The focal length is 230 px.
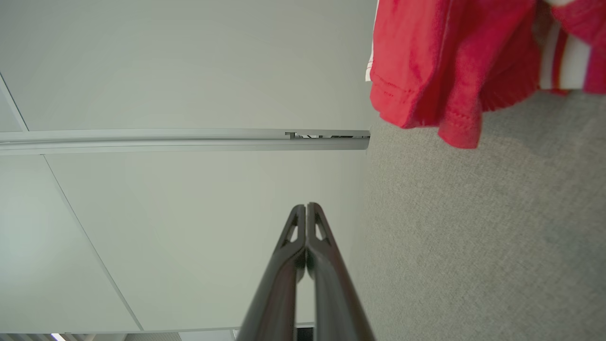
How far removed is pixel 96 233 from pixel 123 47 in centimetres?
59.4

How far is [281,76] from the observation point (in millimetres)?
605

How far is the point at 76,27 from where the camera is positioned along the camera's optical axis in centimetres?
51.7

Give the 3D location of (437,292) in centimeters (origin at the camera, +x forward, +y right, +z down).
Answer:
(19.7, 11.7, 8.9)

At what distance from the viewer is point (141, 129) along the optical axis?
2.050 feet

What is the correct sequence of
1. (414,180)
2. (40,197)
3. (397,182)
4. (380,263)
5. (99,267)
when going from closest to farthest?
(414,180)
(397,182)
(380,263)
(40,197)
(99,267)

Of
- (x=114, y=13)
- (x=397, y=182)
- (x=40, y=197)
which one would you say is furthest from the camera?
(x=40, y=197)

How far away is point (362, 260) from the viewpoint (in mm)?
435

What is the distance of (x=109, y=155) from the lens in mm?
650

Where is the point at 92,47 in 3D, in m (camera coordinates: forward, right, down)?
(0.543, -0.512, -0.346)

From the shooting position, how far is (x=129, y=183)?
27.07 inches

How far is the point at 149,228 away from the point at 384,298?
0.76m

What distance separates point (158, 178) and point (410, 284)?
71.4 centimetres

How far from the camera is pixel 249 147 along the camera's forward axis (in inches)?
25.89

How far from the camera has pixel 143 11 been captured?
51.5 cm

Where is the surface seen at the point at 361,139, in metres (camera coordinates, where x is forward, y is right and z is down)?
(0.687, 0.178, -0.149)

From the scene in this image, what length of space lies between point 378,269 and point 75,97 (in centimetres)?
82.4

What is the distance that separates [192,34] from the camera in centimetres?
55.1

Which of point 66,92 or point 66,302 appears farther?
point 66,302

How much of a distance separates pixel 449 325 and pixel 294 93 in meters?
0.59

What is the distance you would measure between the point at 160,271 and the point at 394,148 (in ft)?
2.97

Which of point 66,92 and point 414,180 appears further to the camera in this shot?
point 66,92

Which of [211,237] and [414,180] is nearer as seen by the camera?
[414,180]
